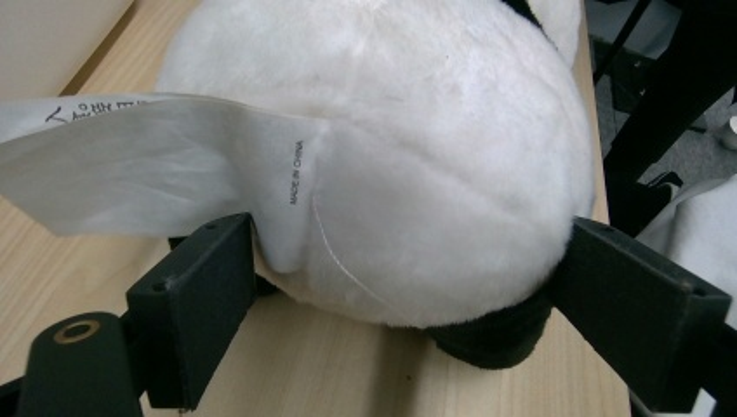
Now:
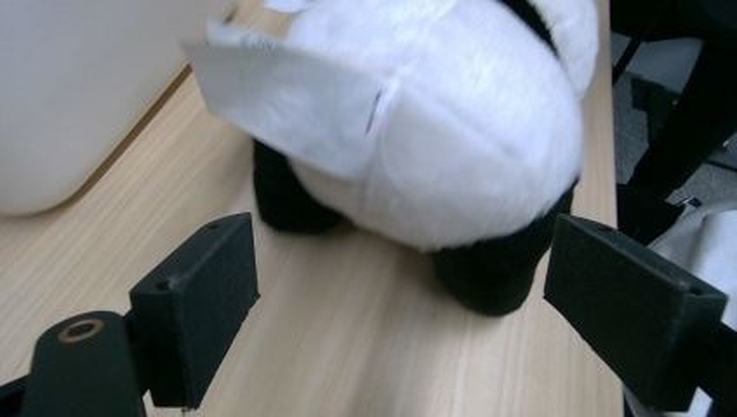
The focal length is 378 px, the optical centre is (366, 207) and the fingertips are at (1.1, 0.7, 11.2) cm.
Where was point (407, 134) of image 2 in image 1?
[355, 202]
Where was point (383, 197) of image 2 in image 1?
[334, 290]
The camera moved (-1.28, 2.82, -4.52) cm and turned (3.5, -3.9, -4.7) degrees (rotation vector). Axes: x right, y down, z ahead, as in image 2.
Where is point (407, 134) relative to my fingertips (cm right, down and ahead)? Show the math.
Match in image 1: (355, 202)
Lens distortion: small
Without the rotation = (355, 202) rotated by (-3.5, 3.9, 4.7) degrees = (380, 225)
Parallax in y = 225 - 134 = 91 px
Pixels from centre = 225 - 207 = 18 px
Depth = (focal length * move down - pixels from centre * move ahead) / parallax = (378 * 2.82 - 18 * (-4.52)) / 91 = (1065.96 - (-81.36)) / 91 = 1147.32 / 91 = 12.6 cm
Right of the camera = (x - centre x) * depth / focal length = (407 - 366) * 12.6 / 378 = 1.4 cm
Down from the camera = (y - centre y) * depth / focal length = (134 - 207) * 12.6 / 378 = -2.4 cm
Offset = (right, down, depth) - fingertips = (1.4, -2.4, 12.6) - (1.1, 0.7, 11.2) = (0.3, -3.1, 1.4) cm
If I closed now, would that point be between the fingertips? no
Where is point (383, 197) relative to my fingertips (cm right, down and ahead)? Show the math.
Match in image 1: (334, 290)
Lens distortion: small
Without the rotation = (334, 290) rotated by (-3.5, 3.9, 4.7) degrees = (352, 312)
Parallax in y = 312 - 197 = 115 px
Pixels from centre = 312 - 207 = 105 px
Depth = (focal length * move down - pixels from centre * move ahead) / parallax = (378 * 2.82 - 105 * (-4.52)) / 115 = (1065.96 - (-474.6)) / 115 = 1540.56 / 115 = 13.4 cm
Right of the camera = (x - centre x) * depth / focal length = (383 - 366) * 13.4 / 378 = 0.6 cm
Down from the camera = (y - centre y) * depth / focal length = (197 - 207) * 13.4 / 378 = -0.4 cm
Offset = (right, down, depth) - fingertips = (0.6, -0.4, 13.4) - (1.1, 0.7, 11.2) = (-0.5, -1.1, 2.2) cm
If I closed now, would that point be between the fingertips? no
